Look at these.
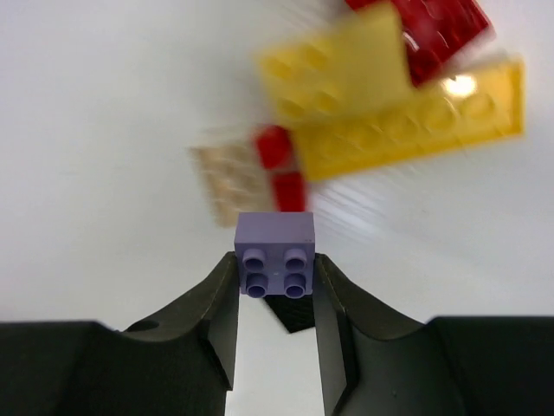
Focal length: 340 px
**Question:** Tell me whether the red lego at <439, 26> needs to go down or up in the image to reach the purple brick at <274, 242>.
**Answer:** Down

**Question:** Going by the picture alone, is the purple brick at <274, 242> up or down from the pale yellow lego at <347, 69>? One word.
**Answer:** Down

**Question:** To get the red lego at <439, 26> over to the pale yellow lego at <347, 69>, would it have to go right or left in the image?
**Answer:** Left

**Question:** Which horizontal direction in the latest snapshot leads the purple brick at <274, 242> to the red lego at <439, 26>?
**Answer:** Right

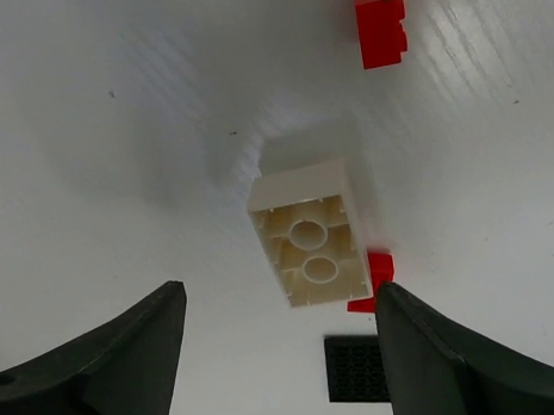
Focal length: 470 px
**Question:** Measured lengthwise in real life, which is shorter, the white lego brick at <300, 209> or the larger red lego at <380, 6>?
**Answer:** The larger red lego

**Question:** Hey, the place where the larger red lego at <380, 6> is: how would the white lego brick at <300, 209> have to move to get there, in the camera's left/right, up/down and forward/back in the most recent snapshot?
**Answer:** Right by 18mm, up by 47mm and back by 40mm

